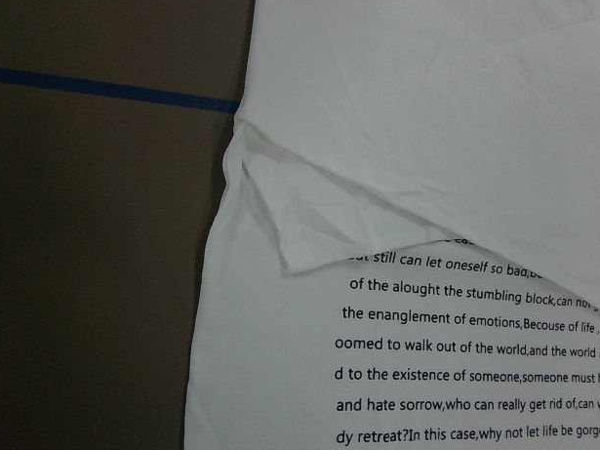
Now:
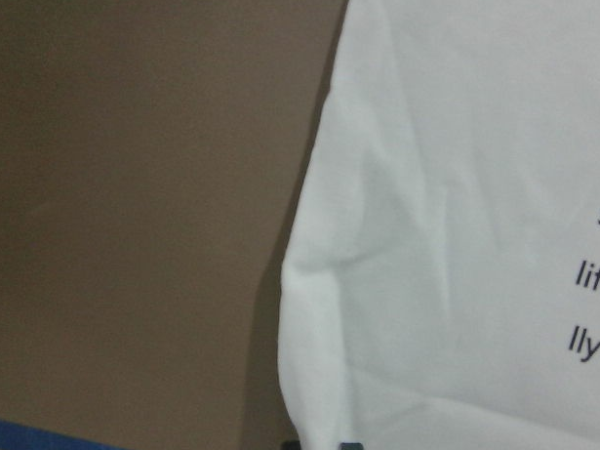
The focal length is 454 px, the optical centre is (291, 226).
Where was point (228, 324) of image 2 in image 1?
out of view
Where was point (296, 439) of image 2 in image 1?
out of view
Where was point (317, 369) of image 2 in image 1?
out of view
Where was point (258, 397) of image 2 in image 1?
out of view
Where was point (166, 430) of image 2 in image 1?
out of view
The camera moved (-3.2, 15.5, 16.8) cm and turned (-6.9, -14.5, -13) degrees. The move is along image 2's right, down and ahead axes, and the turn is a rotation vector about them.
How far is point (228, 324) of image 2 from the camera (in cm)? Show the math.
In image 1: out of view, so can't triangulate
Estimated depth ≈ 16.5 cm
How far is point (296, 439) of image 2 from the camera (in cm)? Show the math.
In image 1: out of view, so can't triangulate
Estimated depth ≈ 17.1 cm
